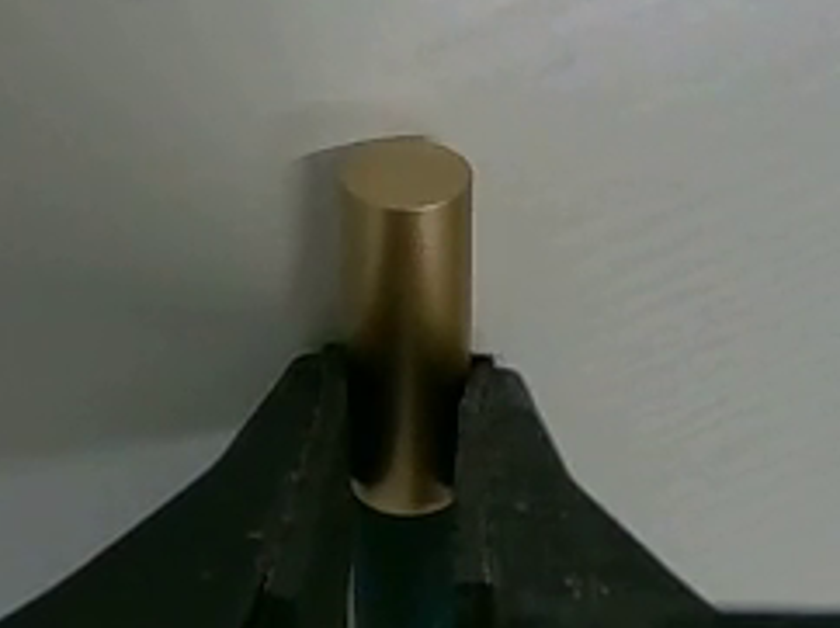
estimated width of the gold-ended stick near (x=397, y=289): 1.3 centimeters
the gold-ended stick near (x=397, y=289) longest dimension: 4.1 centimeters
